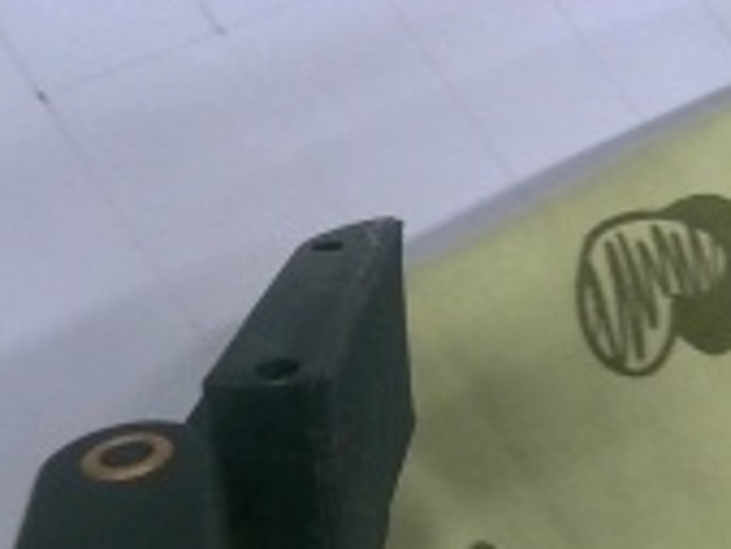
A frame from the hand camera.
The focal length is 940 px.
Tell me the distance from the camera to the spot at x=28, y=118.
6.3 inches

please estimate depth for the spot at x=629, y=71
7.1 inches

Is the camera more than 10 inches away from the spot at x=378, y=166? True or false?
false

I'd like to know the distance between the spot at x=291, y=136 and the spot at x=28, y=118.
1.5 inches

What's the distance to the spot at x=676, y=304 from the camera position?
5.9 inches

